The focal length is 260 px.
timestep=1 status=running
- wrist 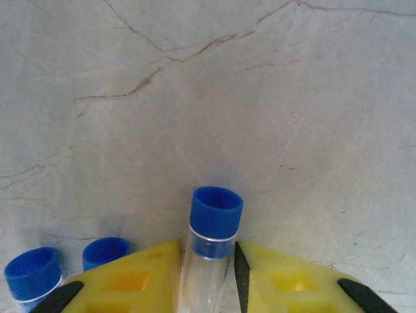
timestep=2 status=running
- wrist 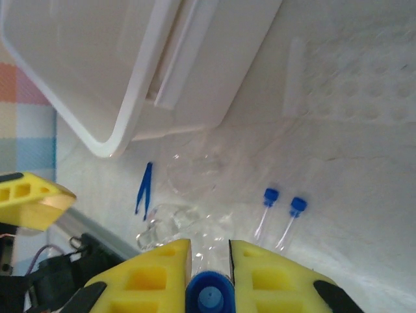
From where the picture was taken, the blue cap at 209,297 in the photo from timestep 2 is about 7.3 cm away.
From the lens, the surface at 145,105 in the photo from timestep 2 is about 20.9 cm away.
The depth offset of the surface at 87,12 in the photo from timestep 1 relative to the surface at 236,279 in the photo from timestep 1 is -2.4 cm.
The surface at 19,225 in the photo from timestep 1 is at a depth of 9.4 cm.
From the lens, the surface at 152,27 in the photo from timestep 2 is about 16.8 cm away.
